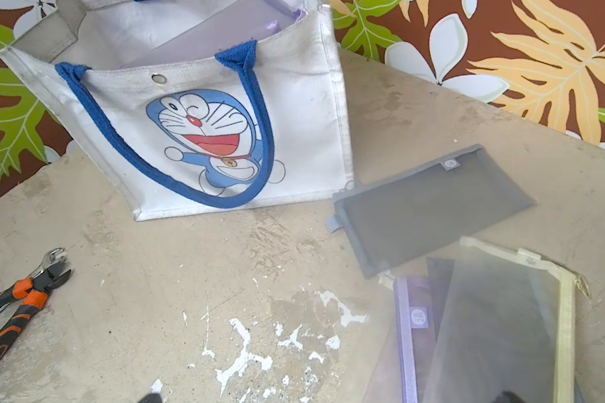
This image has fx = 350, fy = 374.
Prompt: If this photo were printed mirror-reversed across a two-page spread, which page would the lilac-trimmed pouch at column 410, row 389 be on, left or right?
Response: left

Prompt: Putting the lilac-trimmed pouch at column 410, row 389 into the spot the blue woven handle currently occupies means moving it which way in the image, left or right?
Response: left

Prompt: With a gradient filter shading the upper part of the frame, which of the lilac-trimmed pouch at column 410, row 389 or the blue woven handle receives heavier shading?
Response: the blue woven handle

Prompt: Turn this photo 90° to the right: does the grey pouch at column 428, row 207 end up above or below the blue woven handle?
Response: below

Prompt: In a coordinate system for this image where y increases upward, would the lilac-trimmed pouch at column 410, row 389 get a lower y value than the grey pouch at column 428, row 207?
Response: yes

